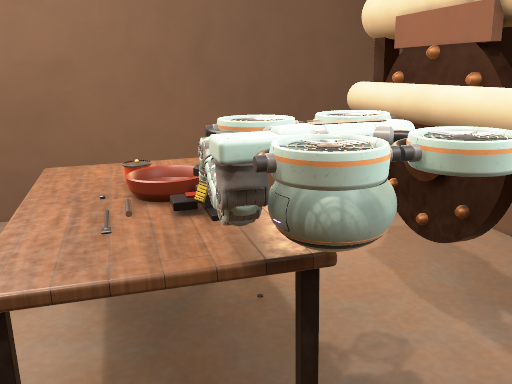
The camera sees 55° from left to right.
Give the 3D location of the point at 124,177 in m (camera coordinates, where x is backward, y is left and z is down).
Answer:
(-2.446, 0.658, -0.073)

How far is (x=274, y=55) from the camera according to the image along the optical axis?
15.491ft

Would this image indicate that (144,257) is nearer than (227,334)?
Yes

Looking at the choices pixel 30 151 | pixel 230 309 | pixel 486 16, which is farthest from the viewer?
pixel 30 151

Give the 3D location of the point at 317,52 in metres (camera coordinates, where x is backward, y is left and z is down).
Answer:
(-4.833, -0.609, -1.380)

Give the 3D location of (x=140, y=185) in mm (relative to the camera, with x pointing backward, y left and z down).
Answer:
(-1940, 459, -26)

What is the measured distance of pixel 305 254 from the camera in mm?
1397

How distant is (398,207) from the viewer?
2.662m

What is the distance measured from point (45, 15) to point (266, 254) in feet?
11.975

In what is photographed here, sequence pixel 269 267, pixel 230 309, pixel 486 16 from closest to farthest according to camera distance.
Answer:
pixel 269 267
pixel 486 16
pixel 230 309

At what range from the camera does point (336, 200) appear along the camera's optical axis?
1.150 metres

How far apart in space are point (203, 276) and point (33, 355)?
1461 mm

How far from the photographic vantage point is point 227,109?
471.8 centimetres

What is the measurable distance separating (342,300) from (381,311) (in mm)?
233

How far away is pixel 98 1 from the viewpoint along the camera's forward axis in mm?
4192

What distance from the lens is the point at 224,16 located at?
4509 millimetres

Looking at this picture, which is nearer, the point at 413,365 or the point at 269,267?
the point at 269,267

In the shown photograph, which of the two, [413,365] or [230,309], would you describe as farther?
[230,309]

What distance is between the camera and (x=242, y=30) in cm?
458.3

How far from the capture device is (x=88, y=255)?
1.423m

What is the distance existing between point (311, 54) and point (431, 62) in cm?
266.6

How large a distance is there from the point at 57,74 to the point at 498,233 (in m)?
3.883

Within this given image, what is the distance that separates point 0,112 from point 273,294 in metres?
2.932
